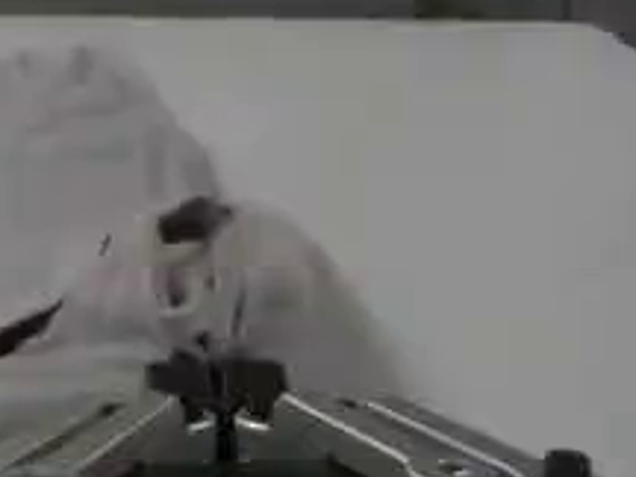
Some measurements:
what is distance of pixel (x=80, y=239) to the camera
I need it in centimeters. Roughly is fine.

About 39 centimeters

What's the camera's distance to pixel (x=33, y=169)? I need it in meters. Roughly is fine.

About 0.44 meters

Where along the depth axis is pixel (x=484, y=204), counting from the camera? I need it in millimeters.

About 465 millimeters

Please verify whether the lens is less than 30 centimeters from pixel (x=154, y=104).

Nope

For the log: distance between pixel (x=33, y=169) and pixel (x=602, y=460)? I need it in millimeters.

About 272 millimeters

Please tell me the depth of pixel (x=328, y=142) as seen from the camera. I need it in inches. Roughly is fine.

About 20 inches

